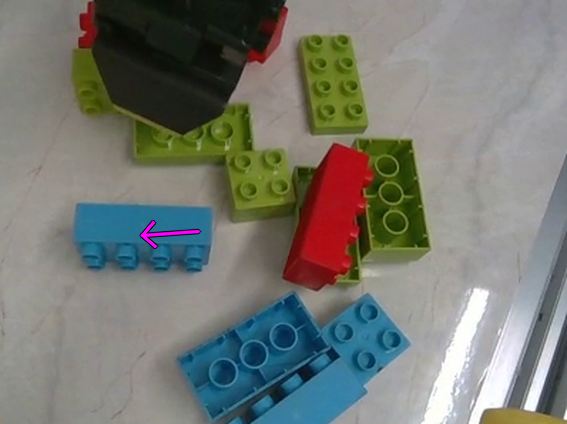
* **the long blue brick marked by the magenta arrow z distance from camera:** 256mm.
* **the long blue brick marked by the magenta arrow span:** 62mm.
